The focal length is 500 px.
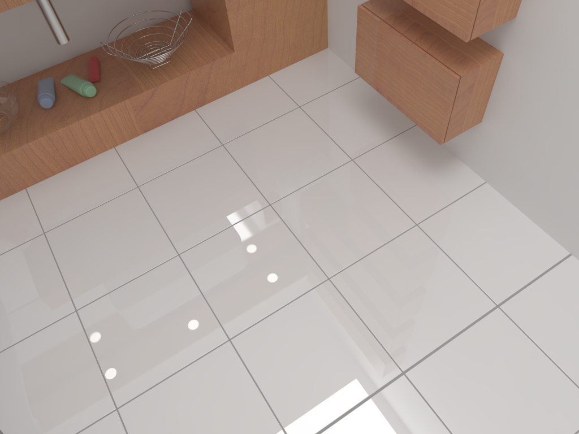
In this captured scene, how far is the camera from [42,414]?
1.30m

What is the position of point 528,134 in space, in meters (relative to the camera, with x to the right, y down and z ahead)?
(0.66, -0.23, 1.38)

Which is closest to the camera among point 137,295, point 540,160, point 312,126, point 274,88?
point 540,160

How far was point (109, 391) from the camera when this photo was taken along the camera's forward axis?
4.33 ft

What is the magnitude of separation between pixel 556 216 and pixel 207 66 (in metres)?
1.26

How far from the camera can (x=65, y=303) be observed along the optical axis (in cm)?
148

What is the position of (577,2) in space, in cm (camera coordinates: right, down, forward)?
(62, -46, 108)

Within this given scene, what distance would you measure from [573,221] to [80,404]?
142 centimetres

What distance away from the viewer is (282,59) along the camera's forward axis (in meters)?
2.00

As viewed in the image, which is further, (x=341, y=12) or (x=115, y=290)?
(x=341, y=12)

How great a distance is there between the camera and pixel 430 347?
4.36 ft

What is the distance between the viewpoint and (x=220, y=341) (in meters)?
1.38

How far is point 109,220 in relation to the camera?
1.65 meters

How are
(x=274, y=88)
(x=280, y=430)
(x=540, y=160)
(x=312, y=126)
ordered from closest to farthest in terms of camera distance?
(x=280, y=430) → (x=540, y=160) → (x=312, y=126) → (x=274, y=88)

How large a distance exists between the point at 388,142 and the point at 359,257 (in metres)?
0.48

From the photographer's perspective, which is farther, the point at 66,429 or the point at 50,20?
the point at 50,20

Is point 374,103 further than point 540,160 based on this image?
Yes

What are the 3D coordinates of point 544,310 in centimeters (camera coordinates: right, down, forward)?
(69, 25, 137)

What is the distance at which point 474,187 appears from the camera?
1.62 m

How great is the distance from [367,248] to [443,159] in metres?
0.45

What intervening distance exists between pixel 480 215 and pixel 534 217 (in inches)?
5.9

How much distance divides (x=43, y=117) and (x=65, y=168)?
0.19 metres

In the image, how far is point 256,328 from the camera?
1.39m
